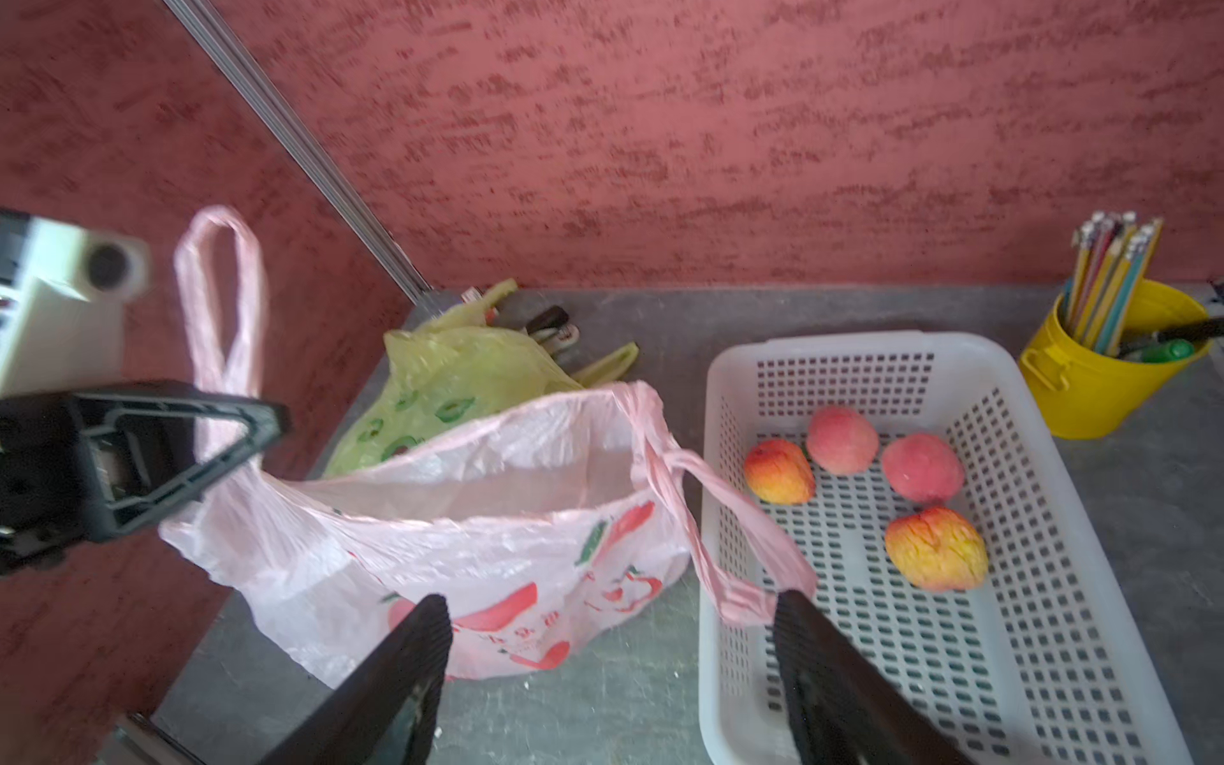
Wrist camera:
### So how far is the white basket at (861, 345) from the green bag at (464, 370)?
52 cm

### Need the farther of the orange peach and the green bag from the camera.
the green bag

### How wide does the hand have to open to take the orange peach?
6 cm

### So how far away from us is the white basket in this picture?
43 cm

